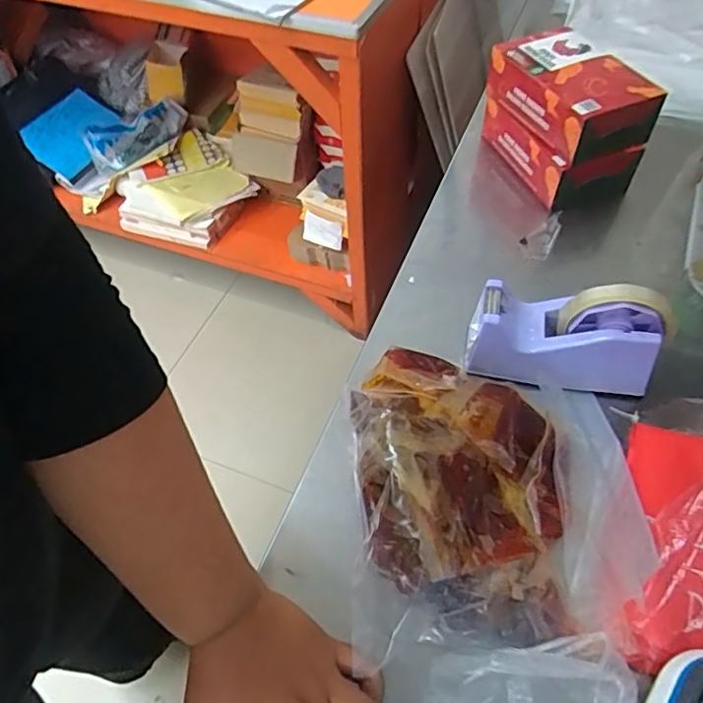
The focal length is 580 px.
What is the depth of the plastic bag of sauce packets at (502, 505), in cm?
46.1
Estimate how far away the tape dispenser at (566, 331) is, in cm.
51.9
